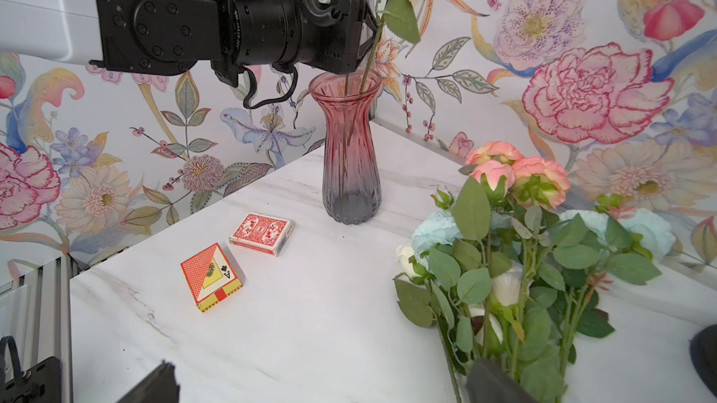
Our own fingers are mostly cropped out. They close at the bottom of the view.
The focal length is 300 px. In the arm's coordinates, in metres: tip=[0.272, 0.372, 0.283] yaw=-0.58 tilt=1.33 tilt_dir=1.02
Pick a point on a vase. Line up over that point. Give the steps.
Vase: pixel (349, 155)
Spot straight below the gripper: below the image
Gap right in the image: about 0.024 m
Gap up in the image: about 0.346 m
Image right, in the arm's axes = (cos(yaw), sin(yaw)) = (cos(-0.58), sin(-0.58)) = (0.836, -0.548)
Image up, in the arm's axes = (-sin(yaw), cos(yaw)) = (0.548, 0.836)
Move = gap right * image right + gap up * image up = 0.024 * (0.836, -0.548) + 0.346 * (0.548, 0.836) = (0.210, 0.276) m
Target = tip + move = (0.272, 0.372) + (0.210, 0.276) = (0.482, 0.648) m
Length of the move = sqrt(0.210^2 + 0.276^2) = 0.347 m
Already lined up (within 0.02 m)? 0.347 >= 0.02, so no
